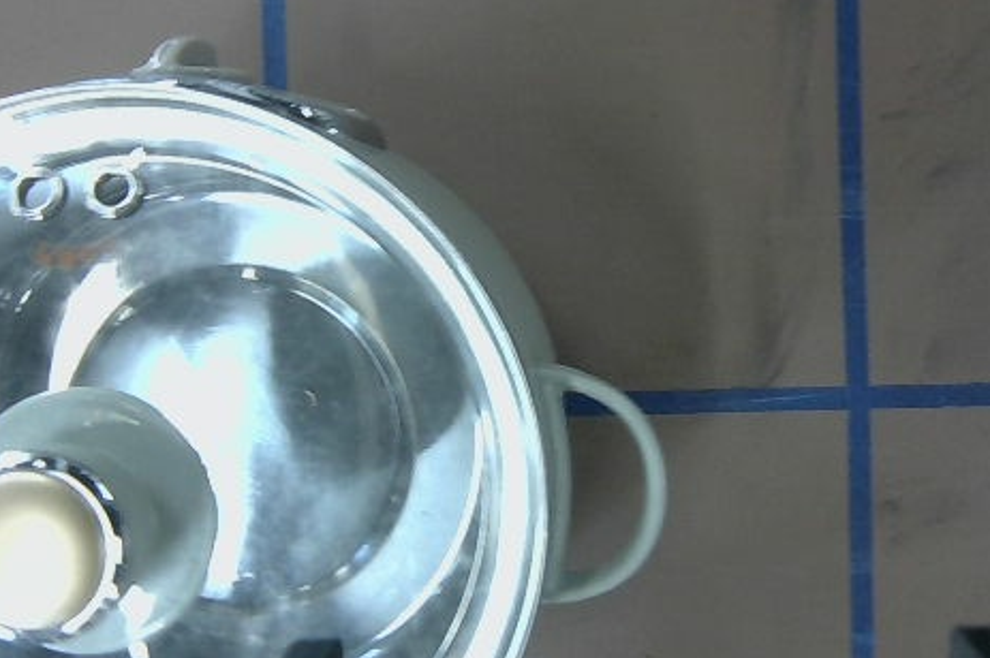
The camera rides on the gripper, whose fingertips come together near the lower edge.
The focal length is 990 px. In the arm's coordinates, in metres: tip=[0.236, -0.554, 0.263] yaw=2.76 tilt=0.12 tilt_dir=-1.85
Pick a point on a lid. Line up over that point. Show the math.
Lid: at (206, 421)
Spot straight below the gripper: (605, 442)
Offset right in the picture ≈ -0.153 m
Offset up in the picture ≈ 0.017 m
Picture right, in the arm's axes = (cos(yaw), sin(yaw)) = (cos(2.76), sin(2.76)) = (-0.928, 0.372)
Picture up, in the arm's axes = (-sin(yaw), cos(yaw)) = (-0.372, -0.928)
Move = offset right · picture right + offset up · picture up = -0.153 · (-0.928, 0.372) + 0.017 · (-0.372, -0.928) = (0.136, -0.073) m
Goal = tip + move = (0.236, -0.554) + (0.136, -0.073) = (0.372, -0.627) m
Distance to move = √(0.136² + (-0.073)²) = 0.154 m
Lined up already (within 0.02 m)? 0.154 ≥ 0.02, so no
